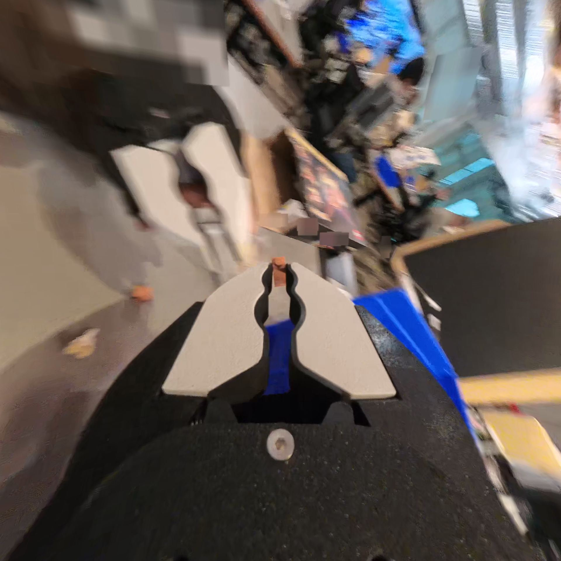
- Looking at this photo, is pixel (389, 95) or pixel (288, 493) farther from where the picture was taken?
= pixel (389, 95)
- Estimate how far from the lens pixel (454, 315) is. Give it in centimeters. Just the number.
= 47.6
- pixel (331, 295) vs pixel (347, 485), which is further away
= pixel (331, 295)
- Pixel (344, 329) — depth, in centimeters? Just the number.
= 8.4
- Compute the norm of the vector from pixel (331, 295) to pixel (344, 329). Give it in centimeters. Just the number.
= 2.0
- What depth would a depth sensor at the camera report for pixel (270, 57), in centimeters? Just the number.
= 334.6
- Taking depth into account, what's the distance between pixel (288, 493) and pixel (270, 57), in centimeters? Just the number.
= 460.6
